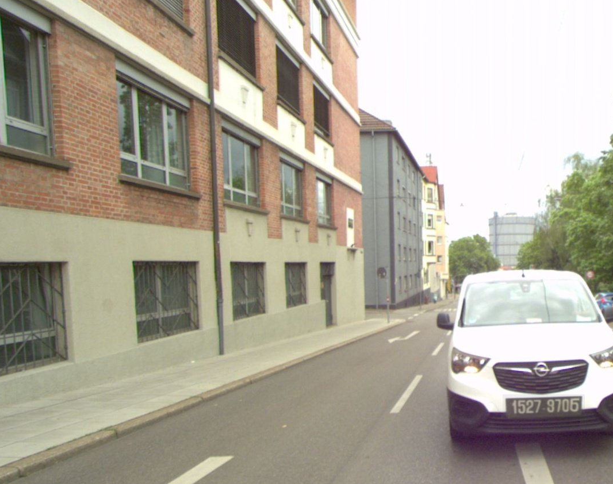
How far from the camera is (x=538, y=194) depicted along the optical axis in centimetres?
5792

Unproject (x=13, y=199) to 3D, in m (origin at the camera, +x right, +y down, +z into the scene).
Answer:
(-3.78, -0.51, 9.13)

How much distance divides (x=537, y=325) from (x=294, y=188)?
14.8m

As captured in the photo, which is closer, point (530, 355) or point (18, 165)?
point (530, 355)

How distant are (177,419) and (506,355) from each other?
5.16 meters

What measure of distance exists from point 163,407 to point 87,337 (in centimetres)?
213

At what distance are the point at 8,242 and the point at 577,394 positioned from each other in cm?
794

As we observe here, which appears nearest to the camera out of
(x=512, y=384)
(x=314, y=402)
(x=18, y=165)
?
(x=512, y=384)

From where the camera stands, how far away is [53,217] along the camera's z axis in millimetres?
9750

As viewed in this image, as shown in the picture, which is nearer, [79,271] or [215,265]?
[79,271]

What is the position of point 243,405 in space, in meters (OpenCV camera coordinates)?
(-0.91, 2.65, 9.03)

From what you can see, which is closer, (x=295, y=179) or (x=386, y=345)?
(x=386, y=345)

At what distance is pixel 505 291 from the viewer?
5712mm

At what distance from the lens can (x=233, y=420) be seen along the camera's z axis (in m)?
7.95

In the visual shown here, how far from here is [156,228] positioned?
12141 mm

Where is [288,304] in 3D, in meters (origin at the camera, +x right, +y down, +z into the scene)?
(-0.40, 2.16, 18.96)

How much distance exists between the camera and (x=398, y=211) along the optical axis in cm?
4209

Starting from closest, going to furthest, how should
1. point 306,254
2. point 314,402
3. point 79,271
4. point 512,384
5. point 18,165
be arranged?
point 512,384
point 314,402
point 18,165
point 79,271
point 306,254

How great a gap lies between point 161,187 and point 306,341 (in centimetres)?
759

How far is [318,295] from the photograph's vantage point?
21705 mm

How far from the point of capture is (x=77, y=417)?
8381mm

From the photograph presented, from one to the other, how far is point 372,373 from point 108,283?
16.4 feet

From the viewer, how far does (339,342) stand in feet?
57.9
